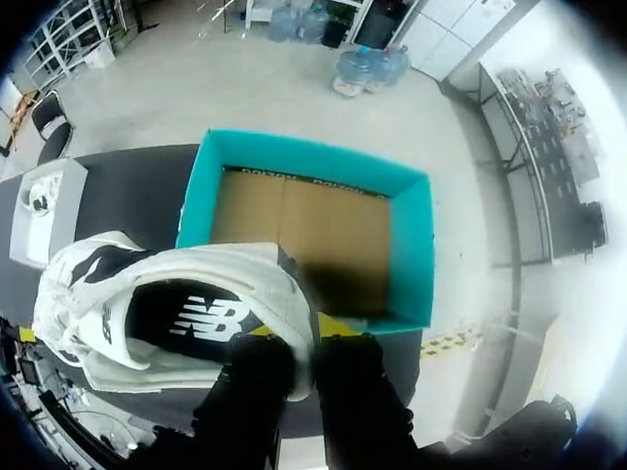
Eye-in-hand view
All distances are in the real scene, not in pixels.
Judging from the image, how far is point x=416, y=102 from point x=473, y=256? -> Roughly 5.3 ft.
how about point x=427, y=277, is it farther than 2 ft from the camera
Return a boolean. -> False
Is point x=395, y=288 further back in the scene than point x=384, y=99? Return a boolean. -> False
